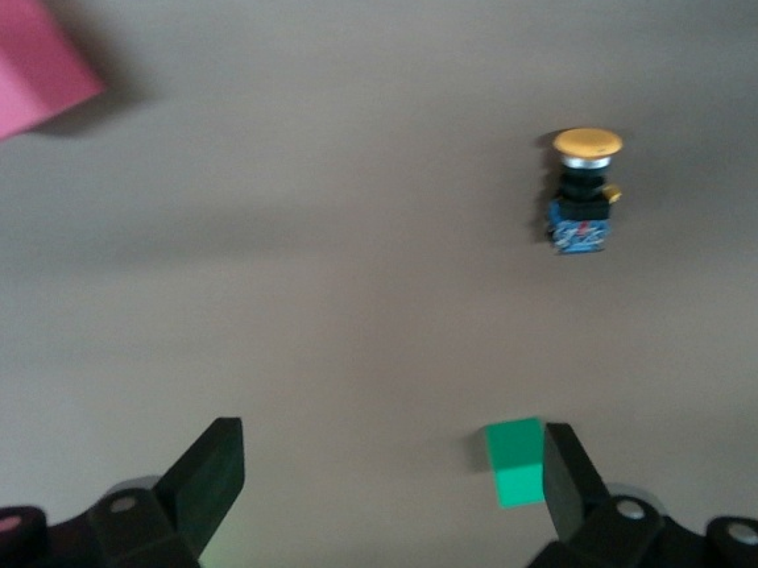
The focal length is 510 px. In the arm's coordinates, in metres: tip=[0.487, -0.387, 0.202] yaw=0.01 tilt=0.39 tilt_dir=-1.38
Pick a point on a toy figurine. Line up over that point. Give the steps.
Toy figurine: pixel (578, 211)
Spot straight below the gripper: (387, 208)
Gap right in the picture ≈ 0.123 m
Gap up in the picture ≈ 0.004 m
Picture right, in the arm's axes = (cos(yaw), sin(yaw)) = (cos(0.01), sin(0.01)) = (1.000, 0.010)
Picture up, in the arm's axes = (-sin(yaw), cos(yaw)) = (-0.010, 1.000)
Move = gap right × picture right + gap up × picture up = 0.123 × (1.000, 0.010) + 0.004 × (-0.010, 1.000) = (0.123, 0.005) m
New position = tip + move = (0.487, -0.387) + (0.123, 0.005) = (0.610, -0.382) m
Distance to move = √(0.123² + 0.005²) = 0.123 m
Lined up already (within 0.02 m)? 0.123 ≥ 0.02, so no
